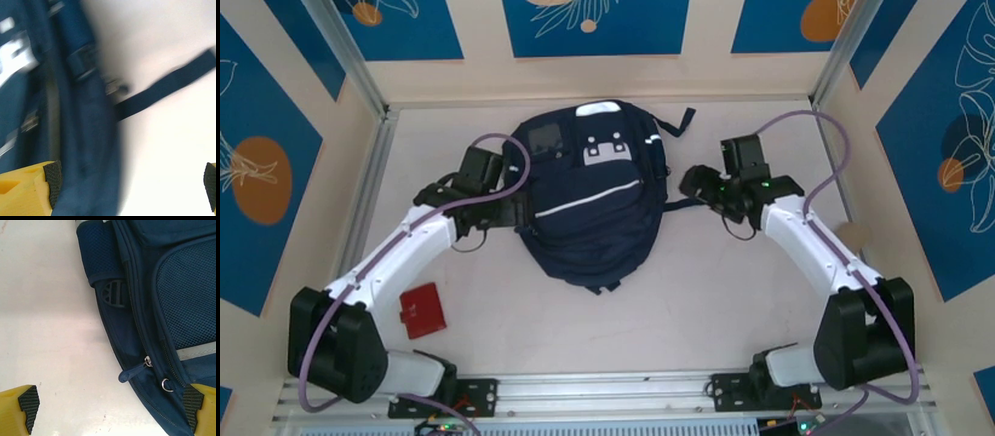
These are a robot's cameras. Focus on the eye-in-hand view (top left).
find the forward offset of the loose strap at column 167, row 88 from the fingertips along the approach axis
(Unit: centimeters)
14.7 cm
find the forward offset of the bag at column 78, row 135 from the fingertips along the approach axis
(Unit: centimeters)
8.7 cm
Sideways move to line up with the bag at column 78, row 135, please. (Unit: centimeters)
left by 5.9 cm
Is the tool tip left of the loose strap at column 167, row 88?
yes
